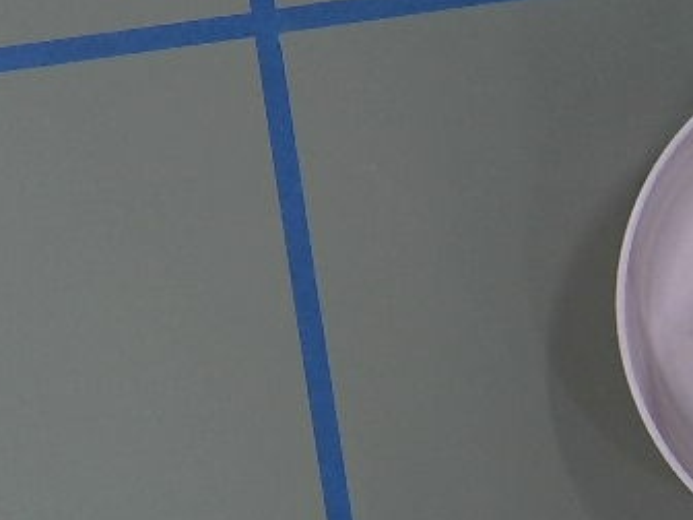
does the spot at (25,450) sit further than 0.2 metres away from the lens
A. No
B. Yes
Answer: B
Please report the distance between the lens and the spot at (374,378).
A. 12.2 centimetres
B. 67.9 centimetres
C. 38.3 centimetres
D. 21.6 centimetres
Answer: C
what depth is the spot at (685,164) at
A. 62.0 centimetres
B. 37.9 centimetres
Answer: B
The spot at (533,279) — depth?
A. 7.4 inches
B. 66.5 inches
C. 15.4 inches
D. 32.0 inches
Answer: C
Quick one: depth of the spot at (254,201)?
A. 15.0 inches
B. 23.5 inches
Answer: A
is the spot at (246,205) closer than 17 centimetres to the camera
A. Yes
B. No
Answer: B
